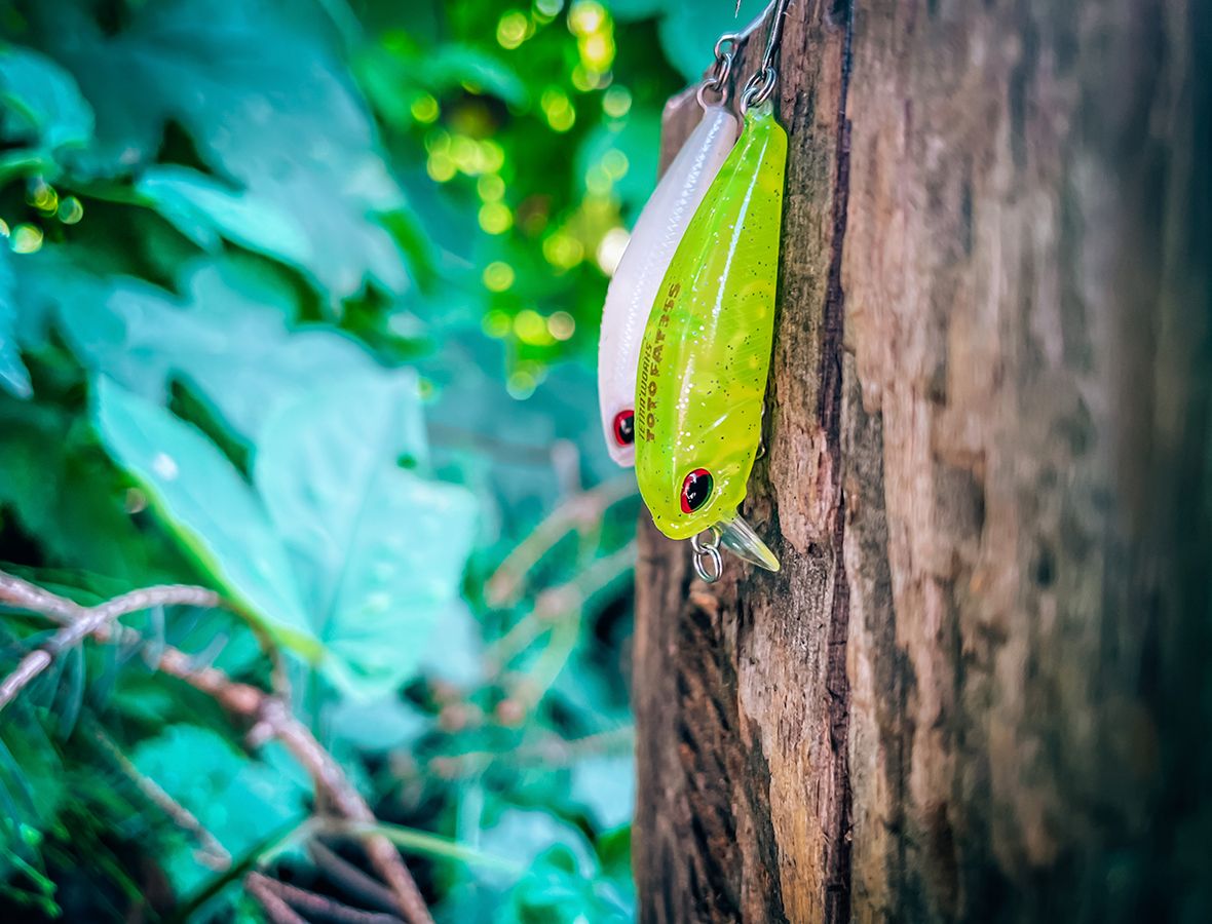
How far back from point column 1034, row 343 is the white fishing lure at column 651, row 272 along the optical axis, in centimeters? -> 2.3 centimetres
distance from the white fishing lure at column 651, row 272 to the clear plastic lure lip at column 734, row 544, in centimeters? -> 3.4 centimetres
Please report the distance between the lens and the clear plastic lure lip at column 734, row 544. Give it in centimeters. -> 8.1 centimetres
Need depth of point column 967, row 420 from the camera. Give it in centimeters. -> 6.1 centimetres
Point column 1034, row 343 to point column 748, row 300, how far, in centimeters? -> 2.7 centimetres
